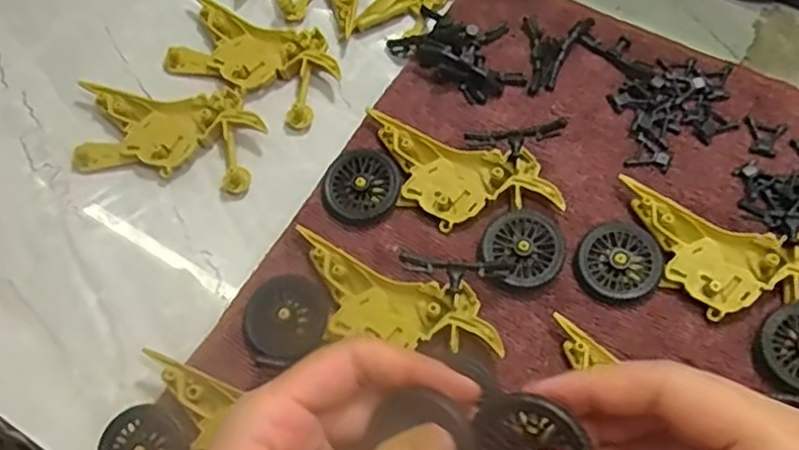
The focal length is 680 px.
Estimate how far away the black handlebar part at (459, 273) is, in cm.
30.6
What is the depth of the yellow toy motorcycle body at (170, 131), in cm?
35.5
